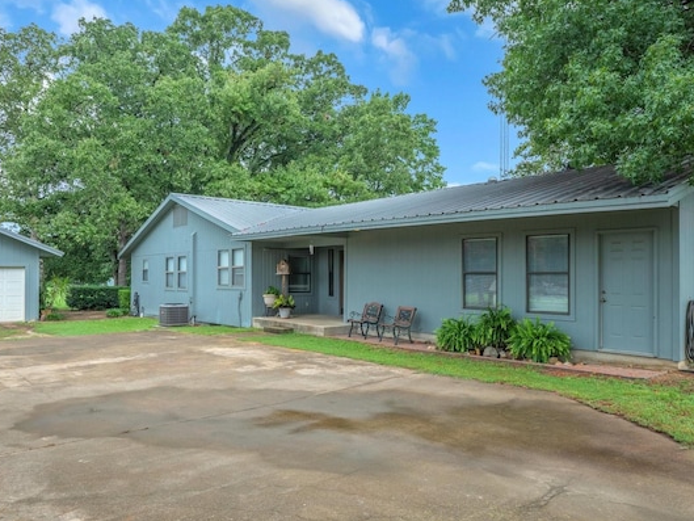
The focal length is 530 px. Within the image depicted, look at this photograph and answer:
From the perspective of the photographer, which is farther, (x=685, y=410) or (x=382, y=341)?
(x=382, y=341)

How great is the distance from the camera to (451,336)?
33.3 feet

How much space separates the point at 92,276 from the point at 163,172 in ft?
25.8

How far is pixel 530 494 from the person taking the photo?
3468mm

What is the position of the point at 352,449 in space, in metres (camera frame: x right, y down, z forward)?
(0.04, 1.60, 4.44)

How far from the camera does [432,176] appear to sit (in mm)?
33483

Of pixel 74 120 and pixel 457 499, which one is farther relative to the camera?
pixel 74 120

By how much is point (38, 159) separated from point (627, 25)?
2217cm

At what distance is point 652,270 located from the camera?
8.09 metres

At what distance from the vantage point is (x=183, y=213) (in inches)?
718

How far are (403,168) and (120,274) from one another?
1665 cm

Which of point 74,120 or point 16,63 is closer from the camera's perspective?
point 74,120

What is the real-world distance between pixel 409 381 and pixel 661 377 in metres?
3.57

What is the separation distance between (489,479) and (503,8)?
1013 centimetres

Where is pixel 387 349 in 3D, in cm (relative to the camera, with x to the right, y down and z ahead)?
(82, 180, 1057)

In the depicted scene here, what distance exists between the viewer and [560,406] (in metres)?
5.98

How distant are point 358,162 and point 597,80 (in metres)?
22.7

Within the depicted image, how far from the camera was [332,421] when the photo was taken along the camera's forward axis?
5.34m

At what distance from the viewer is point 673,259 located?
7.87 meters

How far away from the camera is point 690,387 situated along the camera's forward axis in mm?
6725

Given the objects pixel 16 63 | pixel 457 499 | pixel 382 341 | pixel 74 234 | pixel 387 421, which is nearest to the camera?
pixel 457 499

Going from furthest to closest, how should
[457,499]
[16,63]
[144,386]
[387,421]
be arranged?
1. [16,63]
2. [144,386]
3. [387,421]
4. [457,499]

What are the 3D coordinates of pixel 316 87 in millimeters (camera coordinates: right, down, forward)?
(-1862, -10716, 33125)
